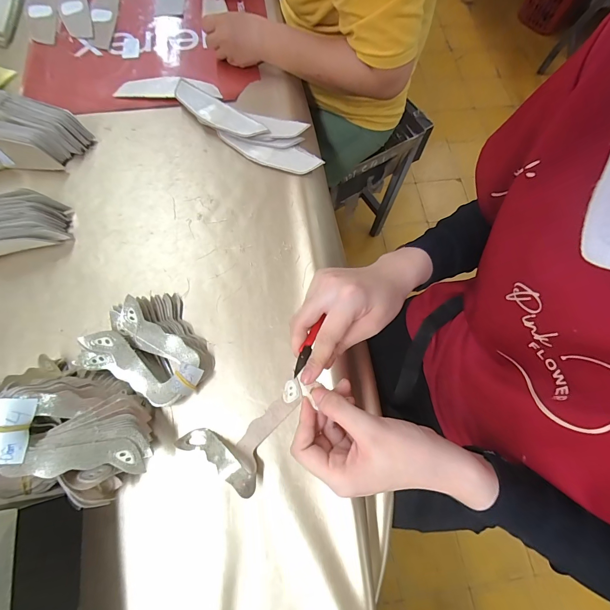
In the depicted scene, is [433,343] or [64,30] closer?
[433,343]

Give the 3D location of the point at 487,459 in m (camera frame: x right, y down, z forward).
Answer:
(0.154, 0.130, 0.275)

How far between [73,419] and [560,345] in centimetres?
42.0

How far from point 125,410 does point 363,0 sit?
568 mm

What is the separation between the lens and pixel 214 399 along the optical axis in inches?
15.21

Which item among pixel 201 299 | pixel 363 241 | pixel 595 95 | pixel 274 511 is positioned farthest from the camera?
pixel 363 241

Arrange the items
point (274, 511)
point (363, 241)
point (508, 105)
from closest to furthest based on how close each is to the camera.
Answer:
point (274, 511)
point (363, 241)
point (508, 105)

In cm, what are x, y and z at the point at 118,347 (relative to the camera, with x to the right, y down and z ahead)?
(-20.6, 4.7, 35.9)

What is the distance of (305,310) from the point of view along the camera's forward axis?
0.29 metres

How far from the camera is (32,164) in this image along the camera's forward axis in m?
0.47

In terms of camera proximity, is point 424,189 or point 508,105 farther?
point 508,105

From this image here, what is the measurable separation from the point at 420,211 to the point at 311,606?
1.30 m

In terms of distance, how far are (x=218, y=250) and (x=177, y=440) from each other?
0.791 ft

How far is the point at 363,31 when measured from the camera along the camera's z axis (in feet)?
1.45

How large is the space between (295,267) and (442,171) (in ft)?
4.08

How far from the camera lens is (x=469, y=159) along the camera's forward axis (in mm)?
1430

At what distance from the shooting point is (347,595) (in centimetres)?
32.4

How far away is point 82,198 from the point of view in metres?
0.46

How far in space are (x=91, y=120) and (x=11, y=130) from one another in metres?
0.11

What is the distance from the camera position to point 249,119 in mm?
501

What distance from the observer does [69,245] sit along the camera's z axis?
0.44 m

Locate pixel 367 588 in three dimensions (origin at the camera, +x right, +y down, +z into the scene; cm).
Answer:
(6.3, 28.9, 33.3)

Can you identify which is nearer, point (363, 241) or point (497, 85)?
point (363, 241)
